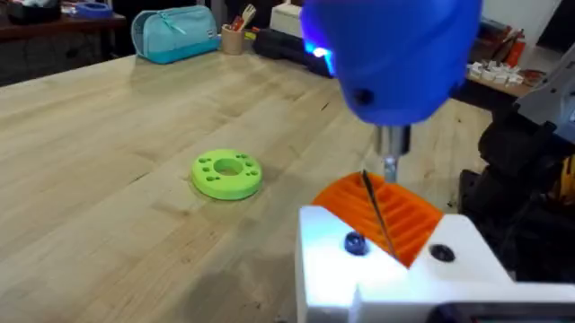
### Is the point at (35, 161) more in the foreground than the point at (443, 86)?
no

### Give me the depth of the point at (240, 193). (Unit: cm)
39.3

### From the viewpoint of this shot, is the point at (231, 34) under 60 centimetres away?
no

### depth from camera for the point at (153, 13)
(Unit: cm)
64.0

### Tell me how far into the scene the point at (48, 135) sits, measured from the camera. (Unit: cm)
42.7

### Guess how far the point at (220, 32) is from the lens. (Unit: cm)
86.3

### Compute the norm of the vector from the point at (443, 86) to the point at (240, 193). (Unit: cm)
28.9

